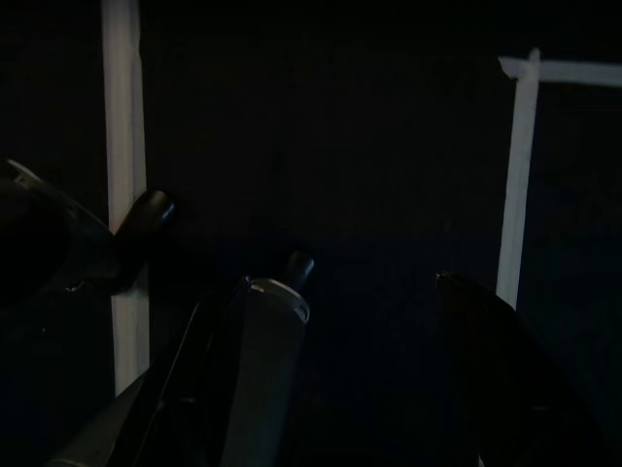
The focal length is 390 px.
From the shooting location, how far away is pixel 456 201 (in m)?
0.623

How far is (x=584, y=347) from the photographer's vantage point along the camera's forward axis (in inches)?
24.84

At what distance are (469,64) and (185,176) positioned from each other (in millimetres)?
480

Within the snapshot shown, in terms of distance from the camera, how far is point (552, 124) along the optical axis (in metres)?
0.614

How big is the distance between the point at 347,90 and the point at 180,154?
0.917 feet

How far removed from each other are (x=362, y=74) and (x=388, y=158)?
0.447ft

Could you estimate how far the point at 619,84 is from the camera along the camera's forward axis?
0.611 meters

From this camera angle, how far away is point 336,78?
2.001 feet

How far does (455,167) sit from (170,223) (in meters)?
0.458

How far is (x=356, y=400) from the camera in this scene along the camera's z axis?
63.8 cm

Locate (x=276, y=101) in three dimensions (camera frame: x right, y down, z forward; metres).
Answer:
(-0.055, -0.197, 0.609)

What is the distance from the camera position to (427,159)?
0.619 metres

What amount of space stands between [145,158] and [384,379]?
0.522 meters

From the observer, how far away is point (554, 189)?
61.9 centimetres

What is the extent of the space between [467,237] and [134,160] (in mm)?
542

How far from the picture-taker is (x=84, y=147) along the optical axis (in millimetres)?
613

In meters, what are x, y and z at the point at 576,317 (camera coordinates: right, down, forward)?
(0.427, 0.144, 0.629)

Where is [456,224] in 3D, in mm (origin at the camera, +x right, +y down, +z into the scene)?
(230, -7, 624)
